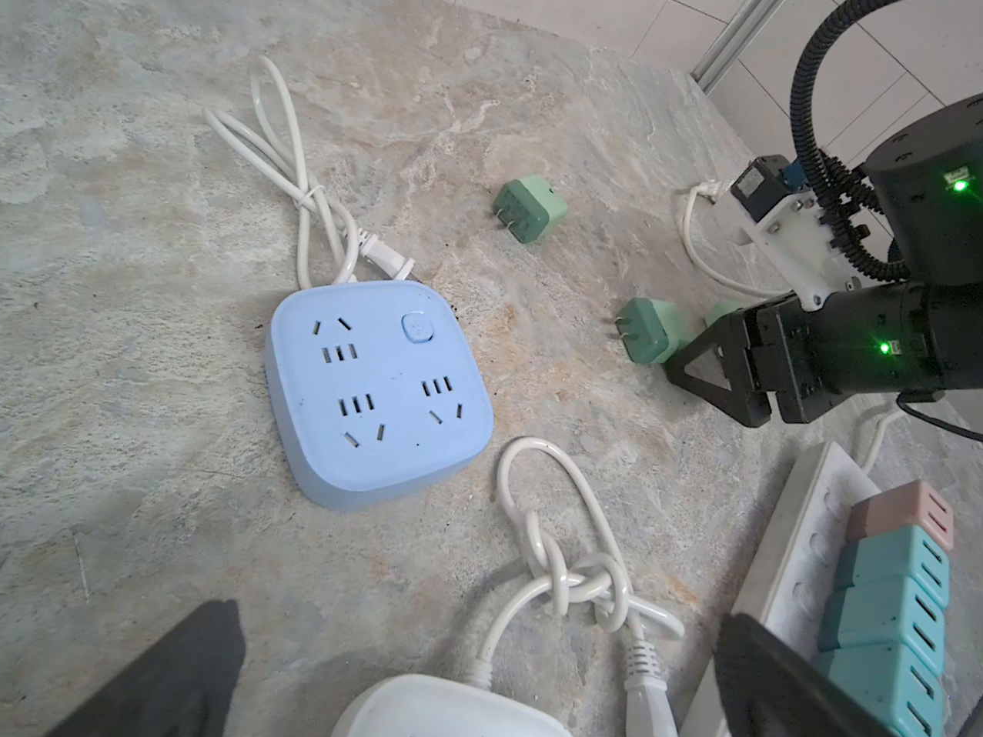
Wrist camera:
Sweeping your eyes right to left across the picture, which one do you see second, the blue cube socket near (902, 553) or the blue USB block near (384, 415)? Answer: the blue USB block
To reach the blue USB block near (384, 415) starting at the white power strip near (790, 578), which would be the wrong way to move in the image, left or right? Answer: right
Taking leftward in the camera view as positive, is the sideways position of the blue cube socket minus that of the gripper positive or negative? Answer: negative
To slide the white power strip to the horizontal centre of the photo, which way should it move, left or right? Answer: left
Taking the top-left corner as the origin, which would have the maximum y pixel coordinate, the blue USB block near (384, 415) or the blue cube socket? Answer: the blue cube socket
